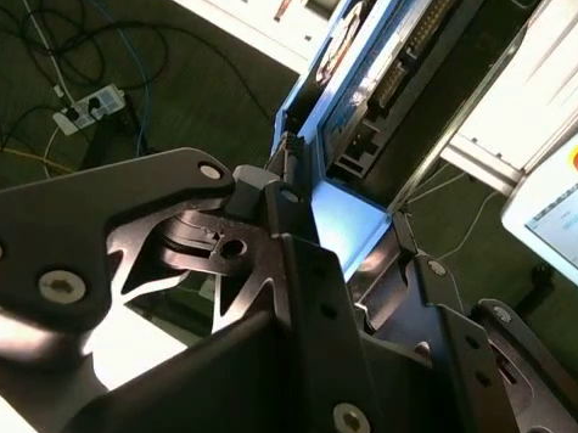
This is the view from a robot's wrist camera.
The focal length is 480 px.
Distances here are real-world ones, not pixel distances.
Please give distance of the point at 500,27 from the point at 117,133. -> About 1.53 metres.
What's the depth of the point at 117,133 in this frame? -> 1.51 metres, roughly.
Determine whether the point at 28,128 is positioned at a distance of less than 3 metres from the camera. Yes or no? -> Yes
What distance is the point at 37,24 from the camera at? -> It's 1.37 metres away.
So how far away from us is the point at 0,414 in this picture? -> 0.06 metres.
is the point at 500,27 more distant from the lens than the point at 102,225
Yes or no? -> Yes
